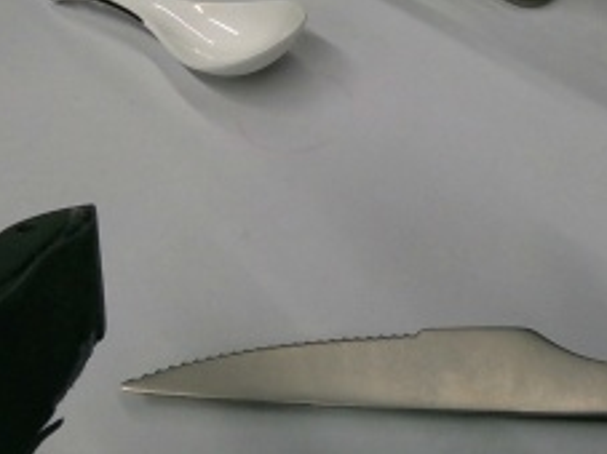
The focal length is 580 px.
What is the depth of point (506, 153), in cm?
17.6
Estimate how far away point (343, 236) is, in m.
0.163
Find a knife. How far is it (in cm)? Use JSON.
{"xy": [496, 369], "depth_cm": 13.3}
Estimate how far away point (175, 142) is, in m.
0.193
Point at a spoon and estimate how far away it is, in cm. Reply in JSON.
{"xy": [228, 38], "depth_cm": 20.5}
